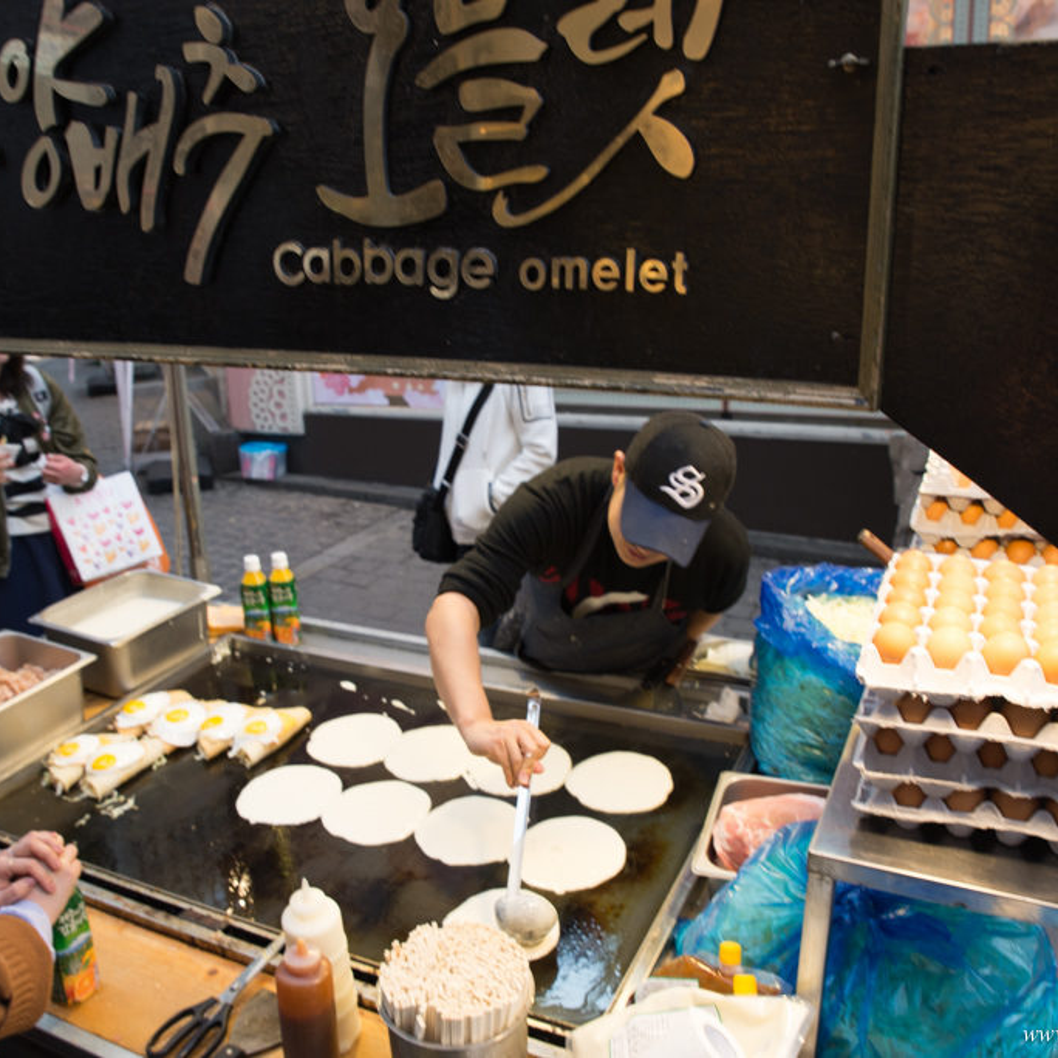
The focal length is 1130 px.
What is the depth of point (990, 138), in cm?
54.1
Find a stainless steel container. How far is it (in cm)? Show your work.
Position in the image: (132, 627)
Endpoints: (50, 638), (221, 593)
Size in pixels = √((221 - 50)² + (638 - 593)²) = 177 px
Real size ≈ 26.5 cm
Distance = focal length · real size / size in pixels = 1130 · 26.5 / 177 = 169.2 cm
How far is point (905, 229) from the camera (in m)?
0.56
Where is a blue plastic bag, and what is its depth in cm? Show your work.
Position in the image: (803, 672)
Endpoints: (792, 778), (815, 566)
Size in pixels = √((815 - 792)² + (778 - 566)²) = 213 px
Real size ≈ 25.6 cm
Distance = focal length · real size / size in pixels = 1130 · 25.6 / 213 = 135.8 cm
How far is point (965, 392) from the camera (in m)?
0.57
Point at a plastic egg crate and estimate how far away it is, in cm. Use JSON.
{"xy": [1030, 668], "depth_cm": 91.6}
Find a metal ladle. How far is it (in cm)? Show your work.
Position in the image: (522, 901)
Endpoints: (525, 944), (531, 690)
Size in pixels = √((531 - 525)² + (944 - 690)²) = 254 px
Real size ≈ 26.3 cm
Distance = focal length · real size / size in pixels = 1130 · 26.3 / 254 = 117.0 cm
